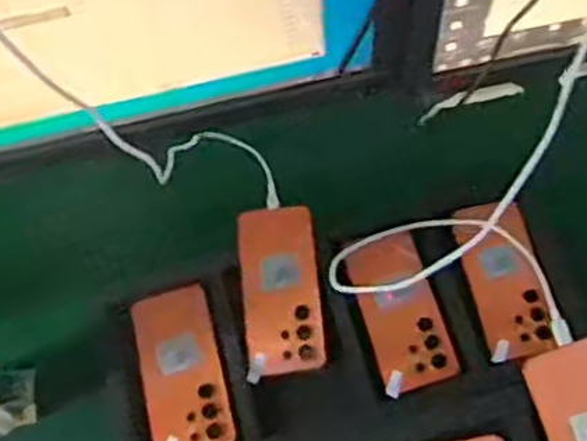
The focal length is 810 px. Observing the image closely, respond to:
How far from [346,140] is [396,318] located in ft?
0.630

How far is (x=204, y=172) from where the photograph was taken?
0.869 metres

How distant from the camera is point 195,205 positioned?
0.869m

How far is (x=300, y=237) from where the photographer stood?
0.848 metres

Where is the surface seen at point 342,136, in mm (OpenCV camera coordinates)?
(54, -90, 844)

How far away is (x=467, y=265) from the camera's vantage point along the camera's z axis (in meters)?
0.856

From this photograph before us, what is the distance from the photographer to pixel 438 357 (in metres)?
0.801

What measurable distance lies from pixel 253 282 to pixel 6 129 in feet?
1.285

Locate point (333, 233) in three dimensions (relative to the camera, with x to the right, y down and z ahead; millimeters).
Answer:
(46, 13, 877)

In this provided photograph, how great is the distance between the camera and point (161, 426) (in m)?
0.815

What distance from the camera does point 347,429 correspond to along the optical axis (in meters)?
0.779

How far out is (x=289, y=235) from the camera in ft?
2.789

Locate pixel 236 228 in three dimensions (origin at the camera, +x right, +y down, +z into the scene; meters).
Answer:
(-0.057, 0.006, 0.862)

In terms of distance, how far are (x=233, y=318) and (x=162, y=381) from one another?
9.2 centimetres

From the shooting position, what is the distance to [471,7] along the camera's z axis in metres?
0.393

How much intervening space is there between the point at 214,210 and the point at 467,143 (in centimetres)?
27.7
